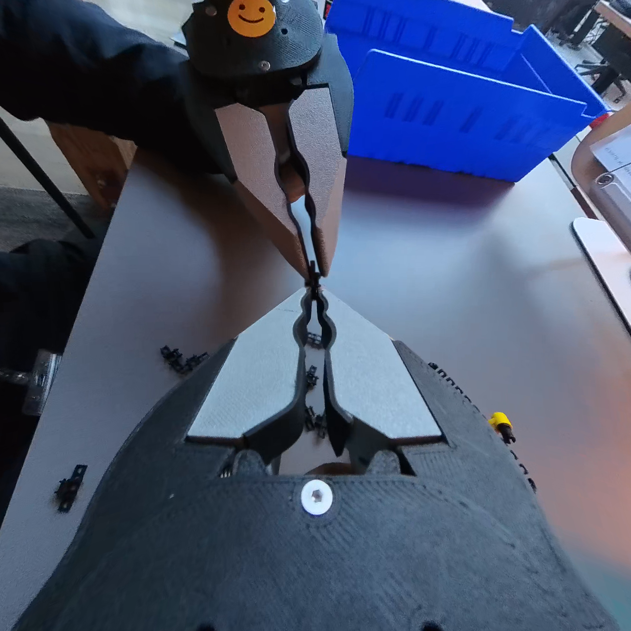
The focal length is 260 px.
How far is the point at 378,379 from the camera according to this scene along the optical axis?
80 millimetres

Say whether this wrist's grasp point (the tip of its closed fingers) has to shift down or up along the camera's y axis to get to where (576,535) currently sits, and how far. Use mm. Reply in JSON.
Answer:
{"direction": "down", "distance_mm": 171}

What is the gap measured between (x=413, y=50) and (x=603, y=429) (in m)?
0.521

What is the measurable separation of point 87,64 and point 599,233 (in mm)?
609

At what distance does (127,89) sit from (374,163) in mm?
263

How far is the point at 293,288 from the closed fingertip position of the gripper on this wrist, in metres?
0.082

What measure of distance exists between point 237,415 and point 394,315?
195mm

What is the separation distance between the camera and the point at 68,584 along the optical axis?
0.042 metres

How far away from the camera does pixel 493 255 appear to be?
11.95 inches

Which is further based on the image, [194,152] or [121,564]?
[194,152]

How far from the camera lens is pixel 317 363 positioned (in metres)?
0.205

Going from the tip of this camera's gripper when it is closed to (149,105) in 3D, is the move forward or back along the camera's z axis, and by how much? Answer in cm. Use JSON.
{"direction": "forward", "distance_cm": 9.1}

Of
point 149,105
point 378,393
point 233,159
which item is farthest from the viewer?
point 149,105

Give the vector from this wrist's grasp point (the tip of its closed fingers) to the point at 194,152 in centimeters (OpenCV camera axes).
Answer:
(-12.0, -14.7, 11.0)

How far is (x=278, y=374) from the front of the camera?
3.21 inches

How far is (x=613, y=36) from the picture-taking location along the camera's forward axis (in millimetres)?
1445

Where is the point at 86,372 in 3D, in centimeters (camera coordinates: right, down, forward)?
(-14.8, 3.7, 17.2)

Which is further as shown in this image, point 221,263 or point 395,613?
point 221,263

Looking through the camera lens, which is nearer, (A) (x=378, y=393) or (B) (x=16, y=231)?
(A) (x=378, y=393)

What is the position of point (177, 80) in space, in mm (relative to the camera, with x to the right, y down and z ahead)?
(-122, -208, 234)

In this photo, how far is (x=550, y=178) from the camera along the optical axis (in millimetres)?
407

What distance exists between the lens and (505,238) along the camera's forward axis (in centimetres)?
32.2

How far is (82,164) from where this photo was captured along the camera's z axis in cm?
91.0

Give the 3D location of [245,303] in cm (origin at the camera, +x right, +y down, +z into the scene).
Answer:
(-5.7, -1.0, 21.6)

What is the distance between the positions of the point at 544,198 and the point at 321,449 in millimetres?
460

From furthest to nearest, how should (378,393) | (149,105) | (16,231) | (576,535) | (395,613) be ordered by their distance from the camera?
(16,231), (149,105), (576,535), (378,393), (395,613)

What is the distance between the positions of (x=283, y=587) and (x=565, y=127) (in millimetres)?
467
